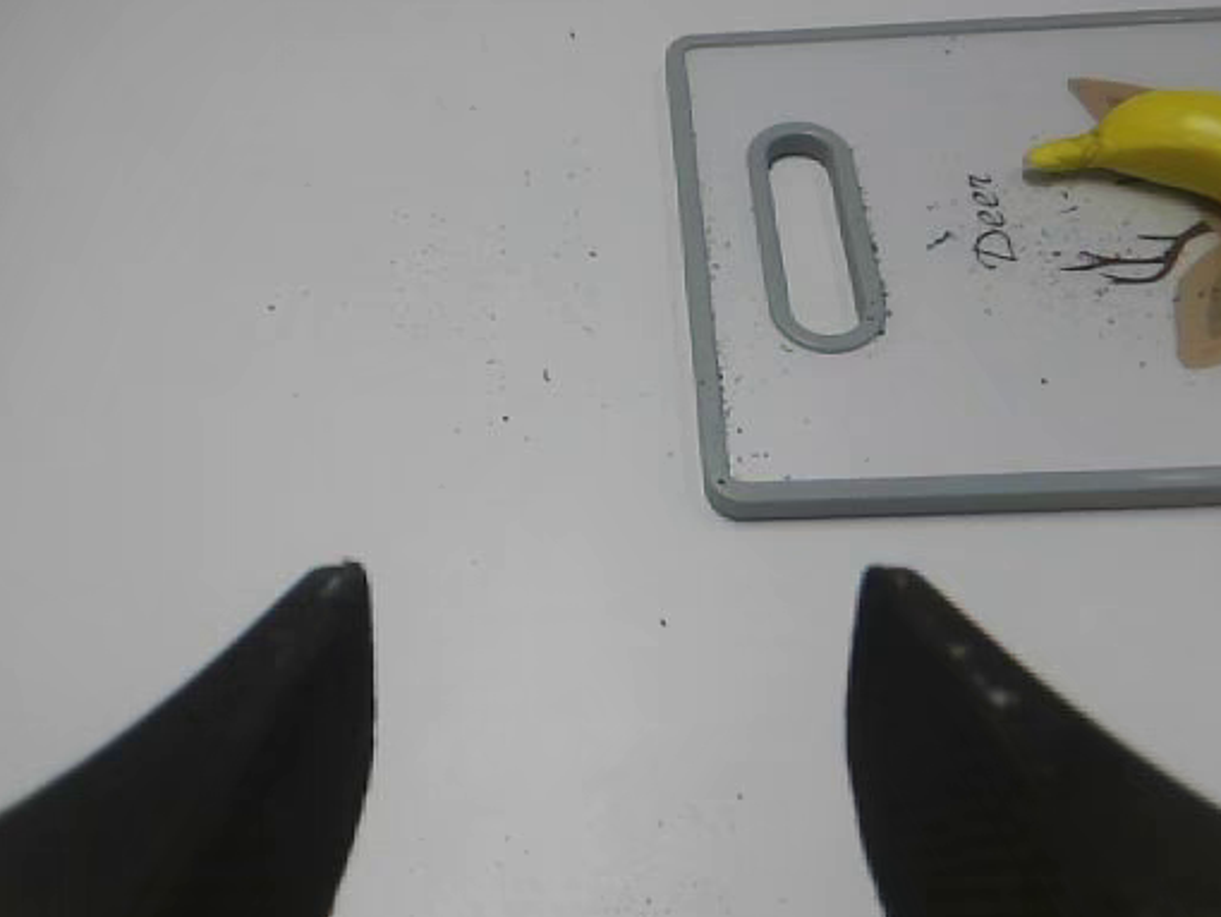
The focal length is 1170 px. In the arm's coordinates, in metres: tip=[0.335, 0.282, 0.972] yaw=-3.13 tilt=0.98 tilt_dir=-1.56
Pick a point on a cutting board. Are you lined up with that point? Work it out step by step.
Cutting board: at (944, 501)
Spot straight below the gripper: below the picture
Gap right in the picture: about 0.108 m
Gap up in the picture: about 0.130 m
Picture right, in the arm's axes = (cos(yaw), sin(yaw)) = (cos(-3.13), sin(-3.13)) = (-1.000, -0.012)
Picture up, in the arm's axes = (-sin(yaw), cos(yaw)) = (0.012, -1.000)
Move = gap right * picture right + gap up * picture up = 0.108 * (-1.000, -0.012) + 0.130 * (0.012, -1.000) = (-0.106, -0.131) m
New position = tip + move = (0.335, 0.282) + (-0.106, -0.131) = (0.229, 0.151) m
Length of the move = sqrt((-0.106)^2 + (-0.131)^2) = 0.169 m
Lined up (within 0.02 m)? 0.169 >= 0.02, so no
